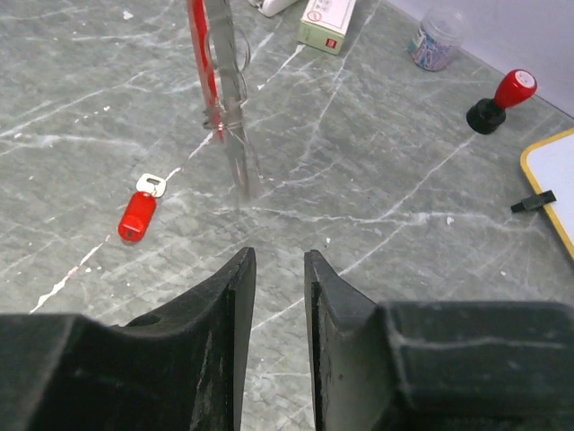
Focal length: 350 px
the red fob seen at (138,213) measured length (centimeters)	4.6
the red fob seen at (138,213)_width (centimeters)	2.3
